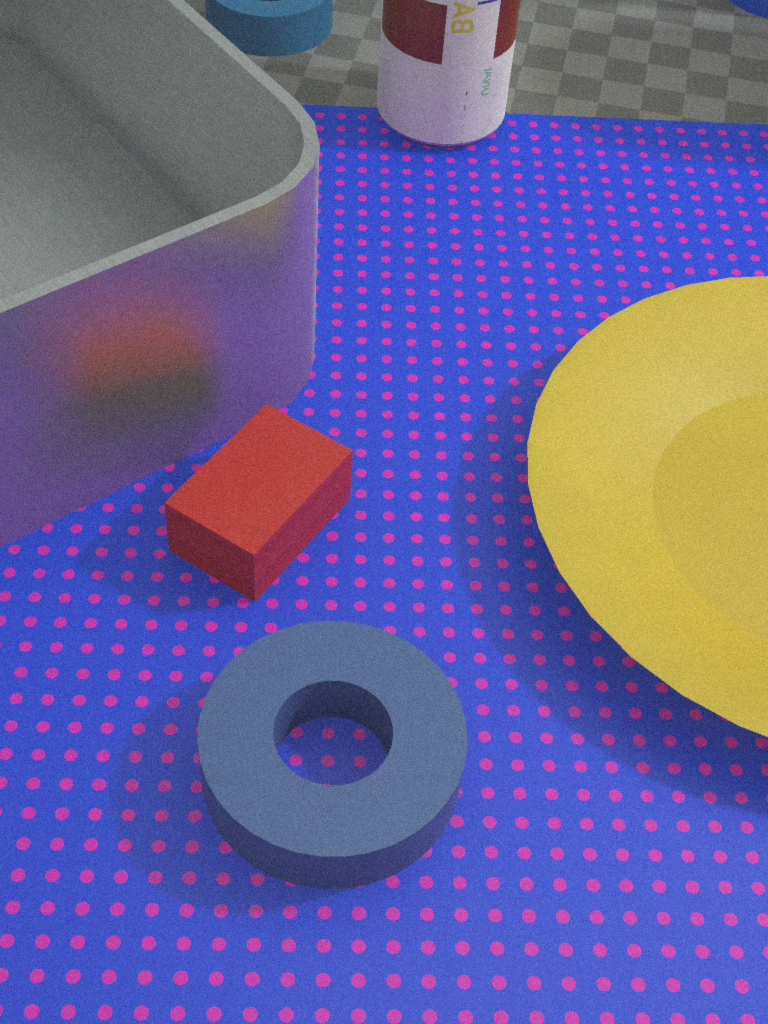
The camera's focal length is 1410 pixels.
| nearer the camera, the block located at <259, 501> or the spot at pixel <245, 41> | the block located at <259, 501> |
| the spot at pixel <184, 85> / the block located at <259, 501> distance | 6.4 inches |
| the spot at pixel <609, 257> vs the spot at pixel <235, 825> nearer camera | the spot at pixel <235, 825> |
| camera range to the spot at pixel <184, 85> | 19.2 inches |
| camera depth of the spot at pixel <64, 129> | 22.1 inches |
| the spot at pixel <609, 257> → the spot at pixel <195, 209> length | 6.2 inches |
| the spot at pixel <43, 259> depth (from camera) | 20.2 inches |
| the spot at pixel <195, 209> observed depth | 20.7 inches |
